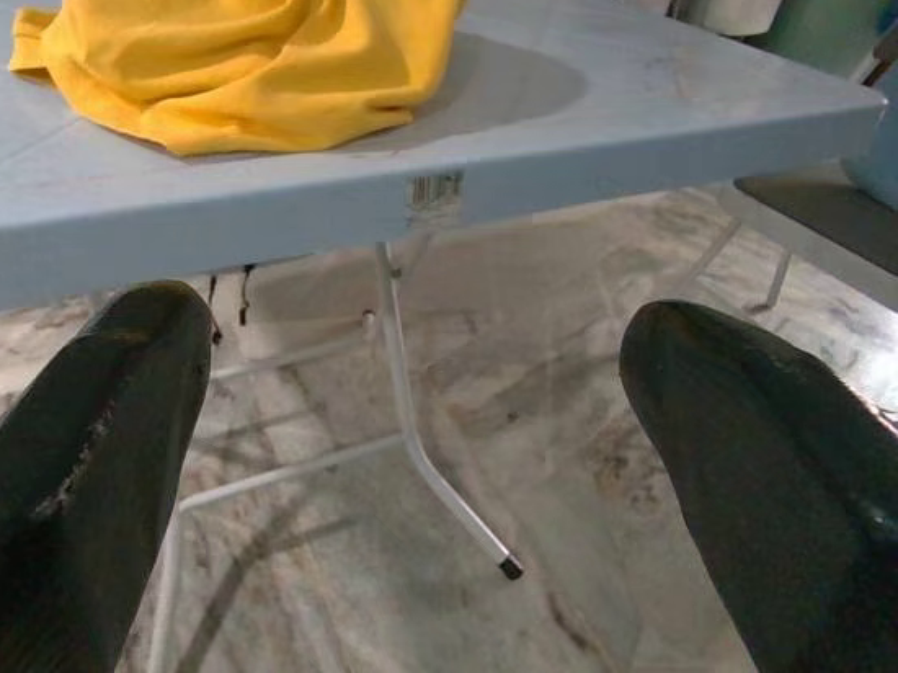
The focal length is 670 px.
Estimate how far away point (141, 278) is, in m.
0.318
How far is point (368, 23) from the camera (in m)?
0.352
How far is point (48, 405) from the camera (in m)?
0.065
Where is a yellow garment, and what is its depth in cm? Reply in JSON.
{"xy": [283, 26], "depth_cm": 35.7}
